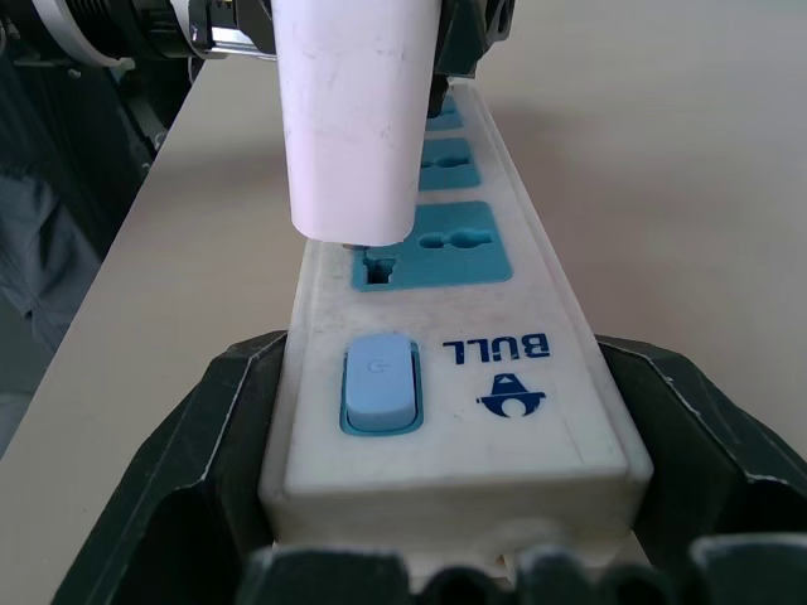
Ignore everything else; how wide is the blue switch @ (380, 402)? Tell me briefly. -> Around 11 mm across.
